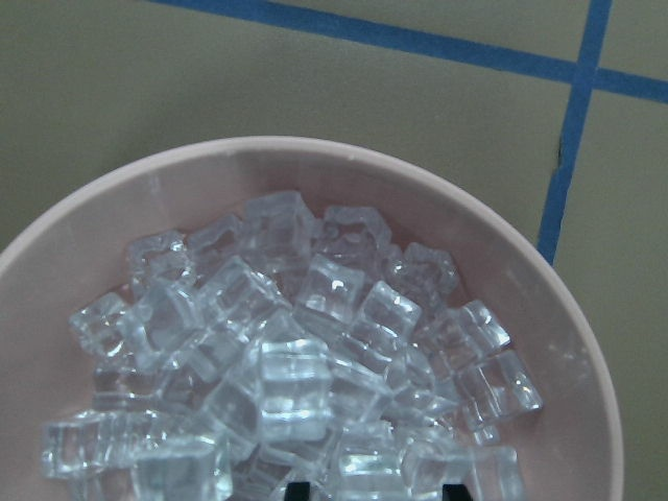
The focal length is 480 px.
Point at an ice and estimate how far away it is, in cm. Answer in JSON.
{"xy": [159, 256], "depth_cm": 17.6}
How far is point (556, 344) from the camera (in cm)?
15.1
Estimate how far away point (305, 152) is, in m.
0.129
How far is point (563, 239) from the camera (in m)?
0.231
